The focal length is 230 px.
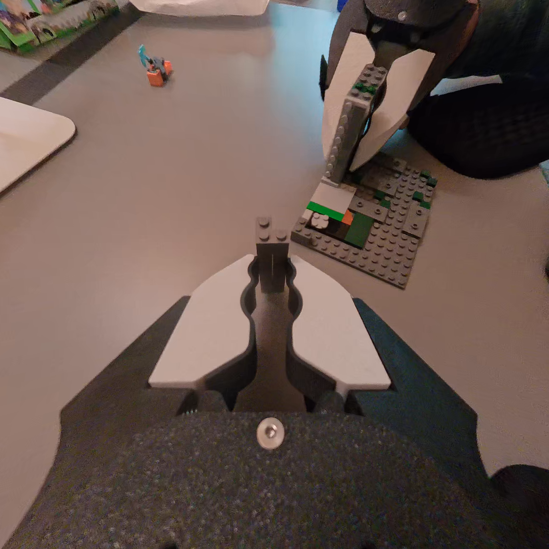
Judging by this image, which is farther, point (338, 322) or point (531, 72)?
point (531, 72)

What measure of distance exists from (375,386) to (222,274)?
75 millimetres

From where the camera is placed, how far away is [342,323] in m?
0.082

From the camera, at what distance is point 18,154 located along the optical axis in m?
0.216

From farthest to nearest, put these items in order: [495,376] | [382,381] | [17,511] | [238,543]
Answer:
[495,376], [17,511], [382,381], [238,543]

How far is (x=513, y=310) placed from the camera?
176 mm

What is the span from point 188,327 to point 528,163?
36.7cm

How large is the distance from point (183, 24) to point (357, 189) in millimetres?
424

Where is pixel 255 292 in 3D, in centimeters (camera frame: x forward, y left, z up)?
(17.2, 1.4, -1.4)

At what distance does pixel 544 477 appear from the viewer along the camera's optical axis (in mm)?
122

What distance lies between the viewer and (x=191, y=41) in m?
0.345

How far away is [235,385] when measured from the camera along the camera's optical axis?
71 millimetres

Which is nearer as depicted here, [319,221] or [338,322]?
[338,322]

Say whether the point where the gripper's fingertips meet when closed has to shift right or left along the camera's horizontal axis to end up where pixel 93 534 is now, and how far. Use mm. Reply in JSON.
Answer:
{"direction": "left", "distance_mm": 27}

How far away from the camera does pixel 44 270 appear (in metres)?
0.170

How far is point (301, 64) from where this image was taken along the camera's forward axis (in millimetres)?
332

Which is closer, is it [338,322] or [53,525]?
[53,525]

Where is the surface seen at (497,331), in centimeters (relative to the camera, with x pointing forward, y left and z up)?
(16.7, -16.2, -4.2)

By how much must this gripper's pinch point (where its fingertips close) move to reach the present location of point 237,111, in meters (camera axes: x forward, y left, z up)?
(0.129, 0.042, 0.184)

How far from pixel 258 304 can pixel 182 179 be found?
14.5 cm

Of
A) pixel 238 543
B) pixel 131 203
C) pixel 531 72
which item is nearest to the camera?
pixel 238 543

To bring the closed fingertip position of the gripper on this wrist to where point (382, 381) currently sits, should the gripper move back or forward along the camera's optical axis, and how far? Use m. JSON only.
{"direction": "back", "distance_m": 0.080}

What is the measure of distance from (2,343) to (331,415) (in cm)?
20.8

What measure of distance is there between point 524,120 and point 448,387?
0.367 metres

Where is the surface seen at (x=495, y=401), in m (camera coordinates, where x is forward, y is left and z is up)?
(0.146, -0.140, -0.081)

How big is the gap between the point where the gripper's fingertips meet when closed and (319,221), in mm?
74

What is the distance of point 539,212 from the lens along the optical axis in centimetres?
22.3
